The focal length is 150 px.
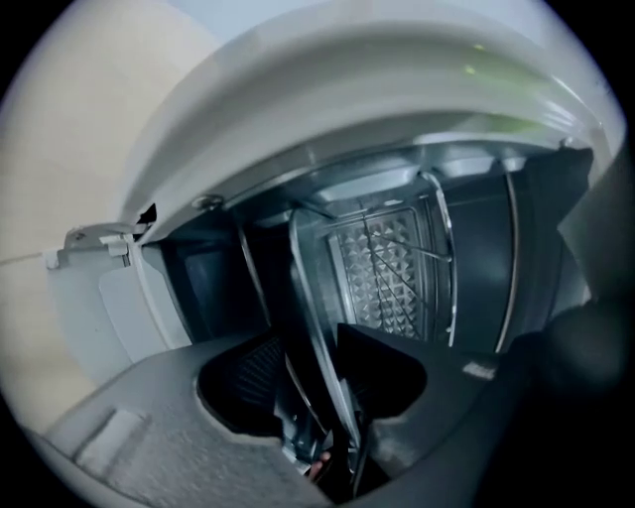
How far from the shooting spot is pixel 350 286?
0.212m
